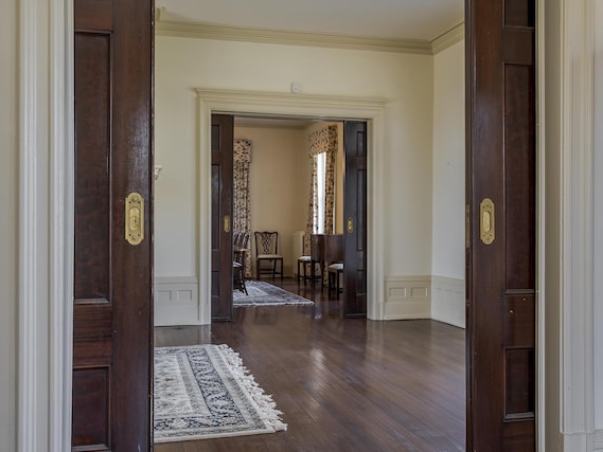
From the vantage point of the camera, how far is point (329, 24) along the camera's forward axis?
258 inches

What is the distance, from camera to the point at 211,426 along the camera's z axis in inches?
129

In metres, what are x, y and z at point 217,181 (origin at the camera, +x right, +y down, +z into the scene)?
(-0.98, -0.52, 7.01)

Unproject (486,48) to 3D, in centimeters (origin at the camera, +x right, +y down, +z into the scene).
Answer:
(76, -73, 243)

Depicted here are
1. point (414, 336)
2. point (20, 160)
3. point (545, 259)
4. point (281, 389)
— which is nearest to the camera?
point (20, 160)

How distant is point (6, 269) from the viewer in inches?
75.6

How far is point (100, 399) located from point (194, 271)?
179 inches

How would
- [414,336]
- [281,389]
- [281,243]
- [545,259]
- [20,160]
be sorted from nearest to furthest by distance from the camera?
[20,160]
[545,259]
[281,389]
[414,336]
[281,243]

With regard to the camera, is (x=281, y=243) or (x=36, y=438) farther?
(x=281, y=243)

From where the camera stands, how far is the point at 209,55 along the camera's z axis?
662 centimetres

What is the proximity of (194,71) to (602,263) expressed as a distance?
513cm

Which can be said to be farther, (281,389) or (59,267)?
(281,389)

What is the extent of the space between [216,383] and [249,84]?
3.68 meters

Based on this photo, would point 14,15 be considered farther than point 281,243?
No

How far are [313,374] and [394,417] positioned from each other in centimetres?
114

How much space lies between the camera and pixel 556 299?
2407mm

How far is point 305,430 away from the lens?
322 cm

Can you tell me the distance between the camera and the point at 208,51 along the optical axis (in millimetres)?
6624

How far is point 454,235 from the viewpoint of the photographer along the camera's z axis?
6691 millimetres

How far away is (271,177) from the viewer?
1290cm

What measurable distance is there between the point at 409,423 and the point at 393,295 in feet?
12.6

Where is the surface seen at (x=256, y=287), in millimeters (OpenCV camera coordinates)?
(-782, 1081, 10507)

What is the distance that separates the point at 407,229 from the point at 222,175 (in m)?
2.30
